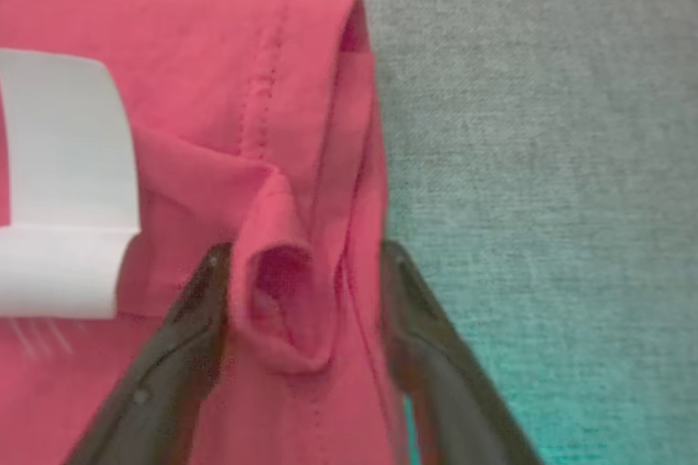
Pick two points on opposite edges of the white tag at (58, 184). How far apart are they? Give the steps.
Actual span ≈ 5.3 cm
Opposite edges: (42, 316), (75, 56)
Span in pixels = √((75 - 42)² + (316 - 56)²) = 262 px
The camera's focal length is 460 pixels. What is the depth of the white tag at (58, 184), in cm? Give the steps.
Distance from the camera = focal length · actual span / span in pixels = 460 · 5.3 / 262 = 9.3 cm
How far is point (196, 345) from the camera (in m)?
0.079
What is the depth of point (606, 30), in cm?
11.4
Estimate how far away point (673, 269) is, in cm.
9.6
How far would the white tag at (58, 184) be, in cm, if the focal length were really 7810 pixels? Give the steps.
Distance from the camera = focal length · actual span / span in pixels = 7810 · 5.3 / 262 = 158.0 cm
